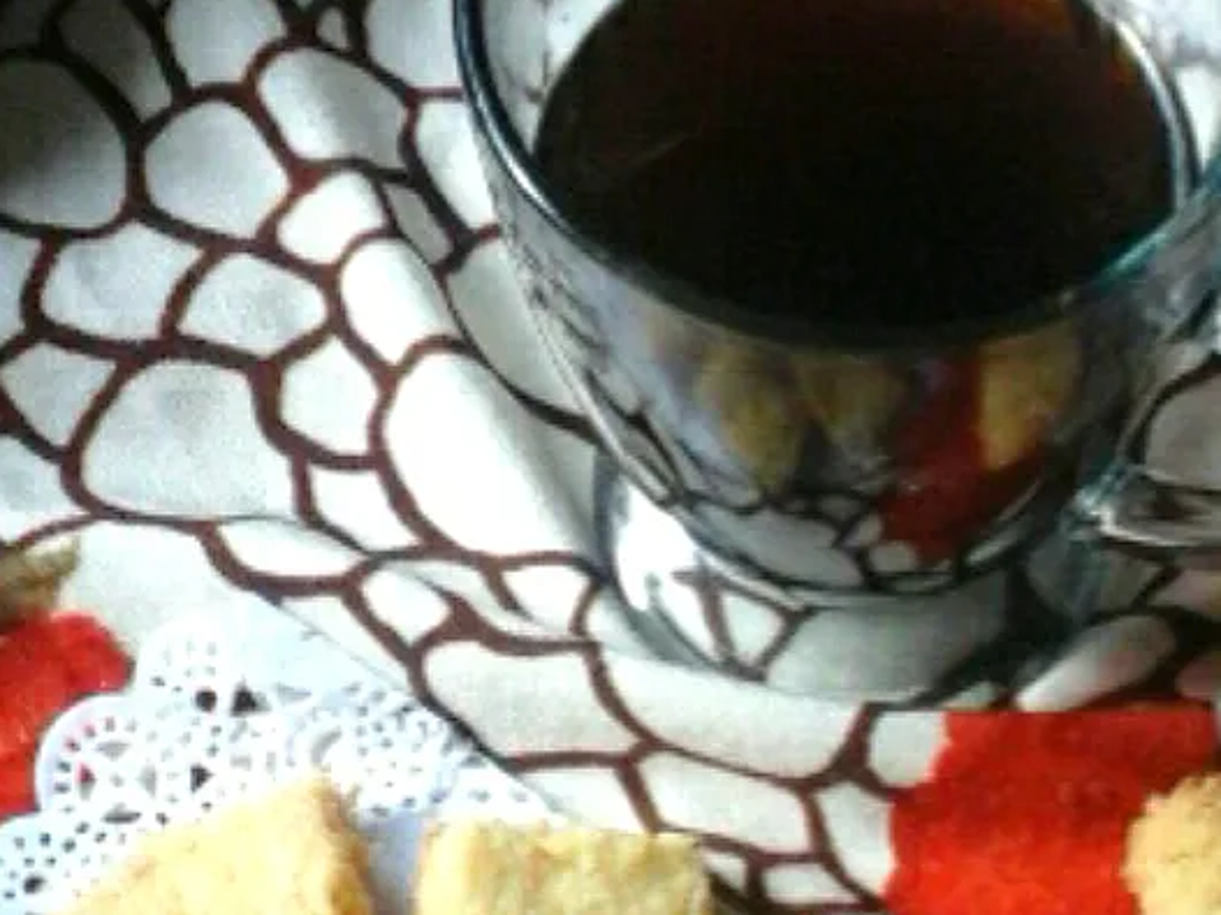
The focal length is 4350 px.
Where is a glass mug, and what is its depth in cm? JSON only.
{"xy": [1013, 397], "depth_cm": 44.3}
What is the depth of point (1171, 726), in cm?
49.0
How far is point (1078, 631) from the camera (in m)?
0.499
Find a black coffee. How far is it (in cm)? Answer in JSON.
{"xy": [858, 133], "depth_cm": 46.2}
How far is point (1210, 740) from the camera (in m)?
0.489
